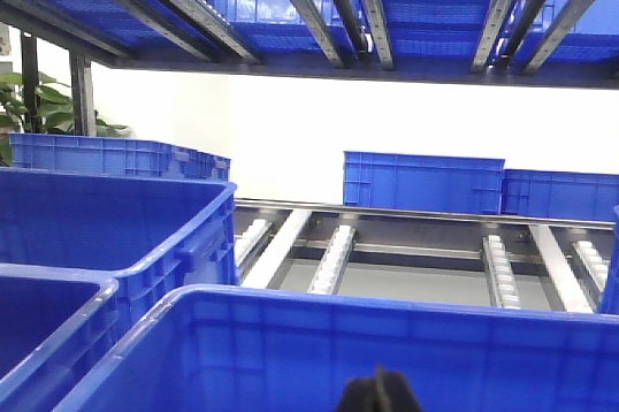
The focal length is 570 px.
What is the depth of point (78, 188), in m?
0.836
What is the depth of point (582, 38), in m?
1.691
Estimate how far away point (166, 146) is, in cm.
160.3
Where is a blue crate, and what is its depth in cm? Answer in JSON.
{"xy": [389, 181], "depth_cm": 153.0}
